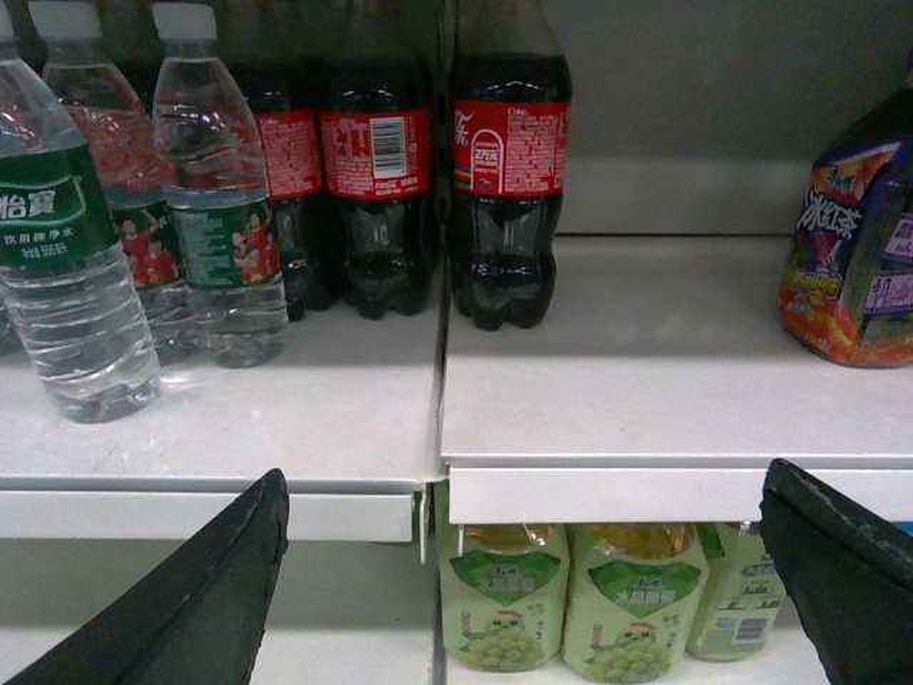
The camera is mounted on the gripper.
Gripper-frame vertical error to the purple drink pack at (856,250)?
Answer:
Down by 5.2cm.
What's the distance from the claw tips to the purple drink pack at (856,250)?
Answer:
Approximately 36.2cm.
